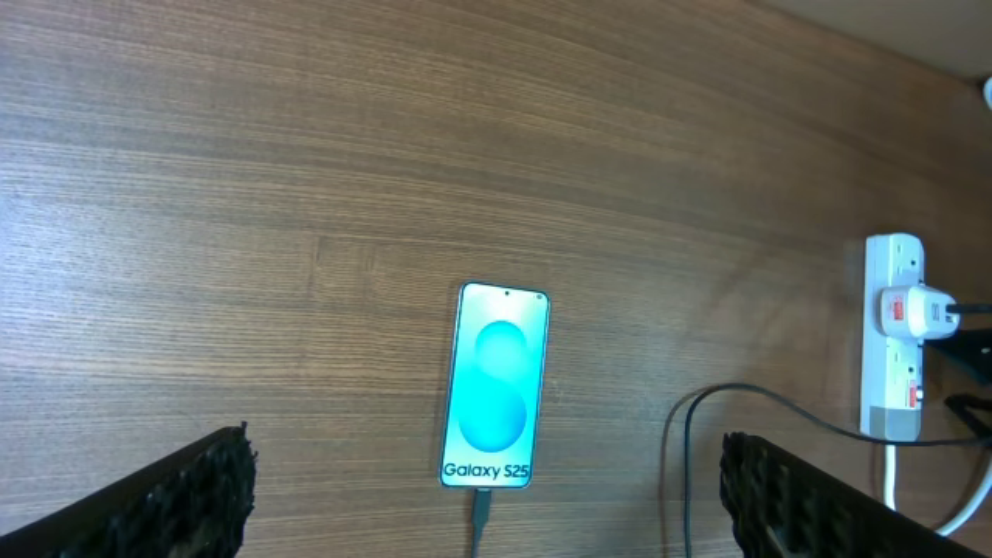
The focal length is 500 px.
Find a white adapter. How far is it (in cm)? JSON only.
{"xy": [916, 312], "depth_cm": 46.0}
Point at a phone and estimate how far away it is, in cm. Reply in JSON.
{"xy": [496, 385], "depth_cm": 36.7}
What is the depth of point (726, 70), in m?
0.47
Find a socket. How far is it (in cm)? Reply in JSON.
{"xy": [895, 369], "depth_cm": 48.9}
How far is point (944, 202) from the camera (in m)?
0.57
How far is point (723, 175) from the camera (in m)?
0.46
